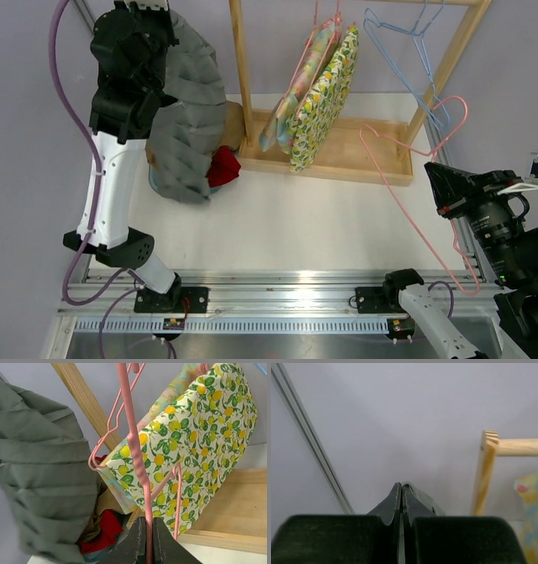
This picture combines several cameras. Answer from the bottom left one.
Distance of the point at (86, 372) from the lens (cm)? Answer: About 88.0 cm.
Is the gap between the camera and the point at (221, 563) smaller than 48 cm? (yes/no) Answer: No.
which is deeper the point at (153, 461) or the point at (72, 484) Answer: The point at (72, 484).
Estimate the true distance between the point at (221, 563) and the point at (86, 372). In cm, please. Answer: About 70.6 cm.
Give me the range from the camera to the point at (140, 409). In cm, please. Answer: About 90.6 cm.
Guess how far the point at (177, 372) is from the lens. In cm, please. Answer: About 77.0 cm.
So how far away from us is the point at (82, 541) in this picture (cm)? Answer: About 70.6 cm.
